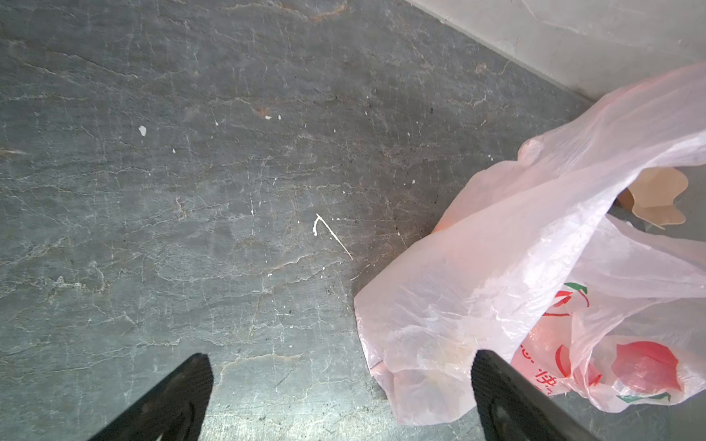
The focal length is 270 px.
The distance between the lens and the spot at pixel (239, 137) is 0.310 m.
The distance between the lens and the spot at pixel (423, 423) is 0.286 m.
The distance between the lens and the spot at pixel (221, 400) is 0.265 m.
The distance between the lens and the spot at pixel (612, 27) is 0.501 m.
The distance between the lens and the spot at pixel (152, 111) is 0.278 m.
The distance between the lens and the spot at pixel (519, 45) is 0.543 m.
